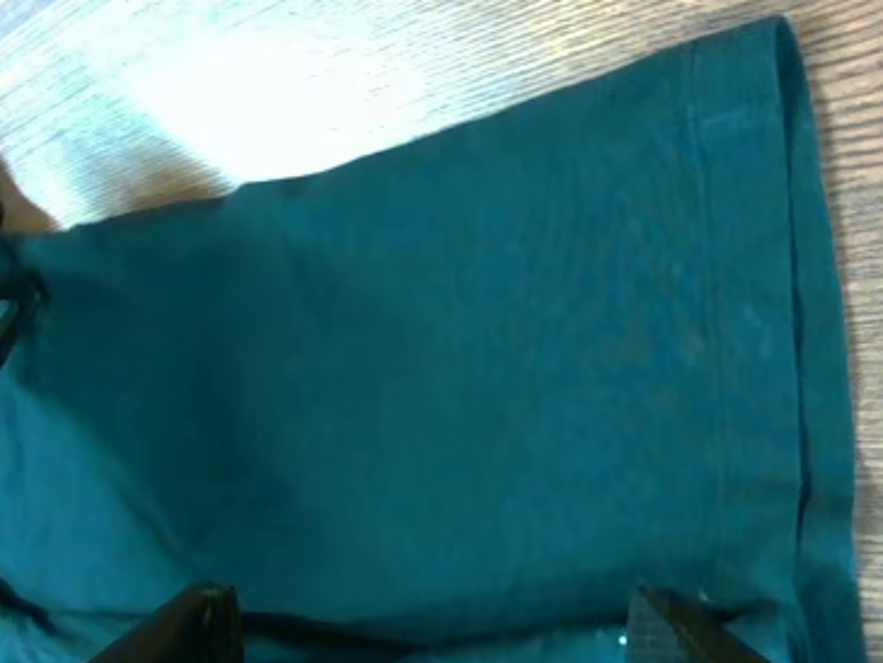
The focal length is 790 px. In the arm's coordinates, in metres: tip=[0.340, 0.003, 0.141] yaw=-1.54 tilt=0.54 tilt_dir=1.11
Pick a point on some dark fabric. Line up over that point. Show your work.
Dark fabric: pixel (426, 393)
Where the gripper would land: (682, 370)
Gap right in the picture ≈ -0.087 m
Gap up in the picture ≈ -0.018 m
Picture right, in the arm's axes = (cos(yaw), sin(yaw)) = (cos(-1.54), sin(-1.54)) = (0.031, -1.000)
Picture up, in the arm's axes = (-sin(yaw), cos(yaw)) = (1.000, 0.031)
Move = gap right × picture right + gap up × picture up = -0.087 × (0.031, -1.000) + (-0.018) × (1.000, 0.031) = (-0.021, 0.086) m
Goal = tip + move = (0.340, 0.003) + (-0.021, 0.086) = (0.319, 0.089) m
Length of the move = √((-0.021)² + 0.086²) = 0.089 m
Lined up already (within 0.02 m)? 0.089 ≥ 0.02, so no
